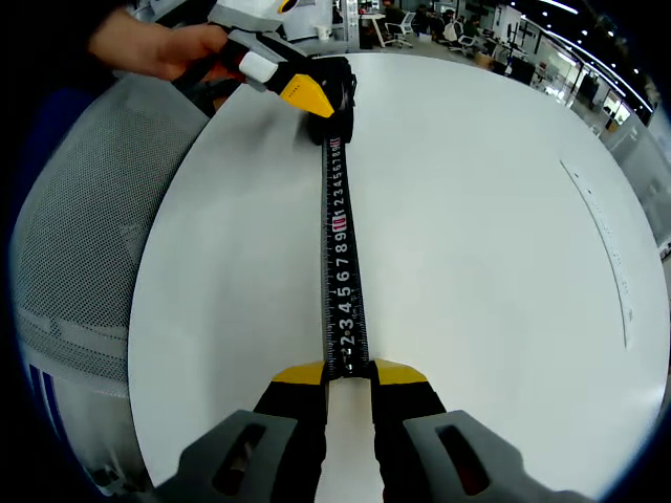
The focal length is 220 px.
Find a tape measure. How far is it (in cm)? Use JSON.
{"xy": [346, 341], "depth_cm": 11.7}
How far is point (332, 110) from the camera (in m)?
0.165
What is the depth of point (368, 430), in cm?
10.8
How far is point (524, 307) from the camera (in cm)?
13.1
